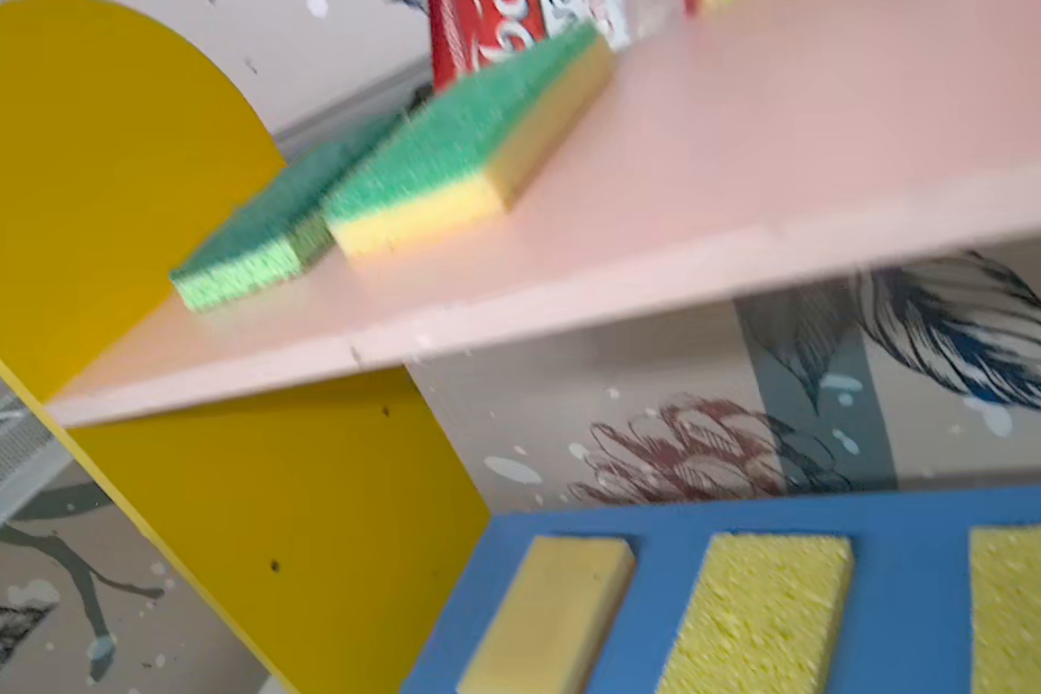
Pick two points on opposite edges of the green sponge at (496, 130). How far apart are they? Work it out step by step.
Physical size: about 12.6 cm
Edge pixels: (354, 254), (603, 39)
Size in the image = sqrt((603 - 354)^2 + (254 - 39)^2) = 329 px
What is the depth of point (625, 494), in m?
0.756
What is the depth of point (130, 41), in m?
0.378
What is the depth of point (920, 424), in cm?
57.5
